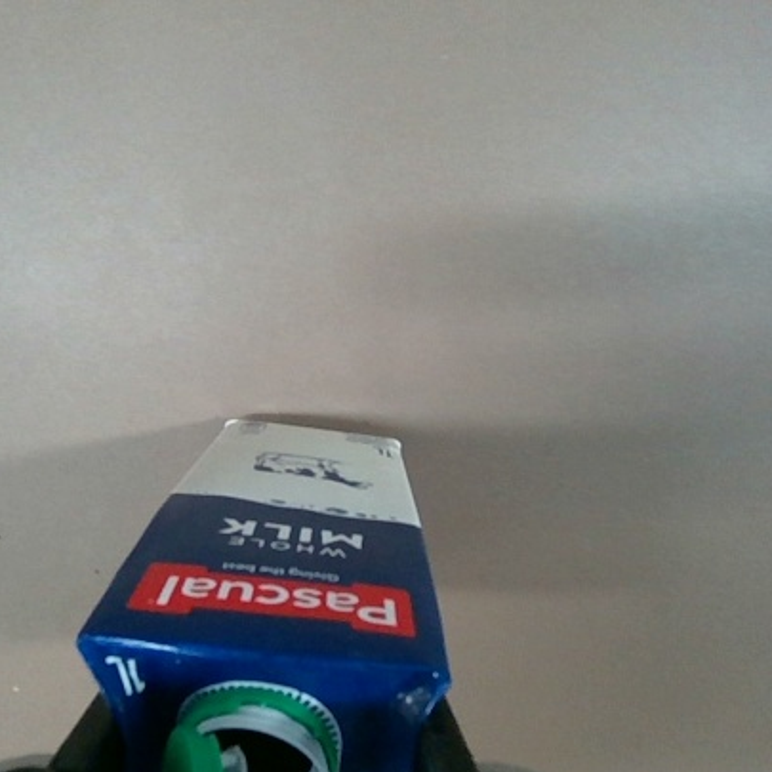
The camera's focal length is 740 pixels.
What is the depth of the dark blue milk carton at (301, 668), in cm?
13.6
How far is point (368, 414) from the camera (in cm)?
32.7
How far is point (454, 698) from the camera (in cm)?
36.7
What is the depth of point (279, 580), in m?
0.16
